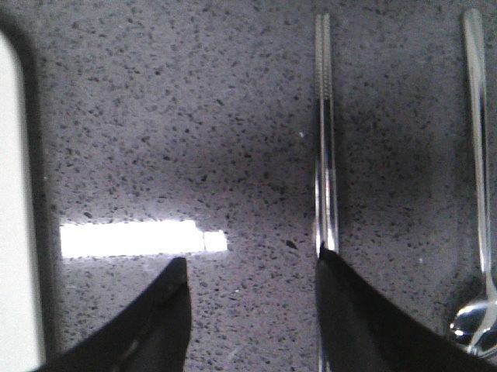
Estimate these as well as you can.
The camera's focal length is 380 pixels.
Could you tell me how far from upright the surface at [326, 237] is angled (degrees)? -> 85 degrees
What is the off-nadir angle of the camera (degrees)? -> 8 degrees
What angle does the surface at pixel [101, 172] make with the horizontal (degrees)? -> 0 degrees
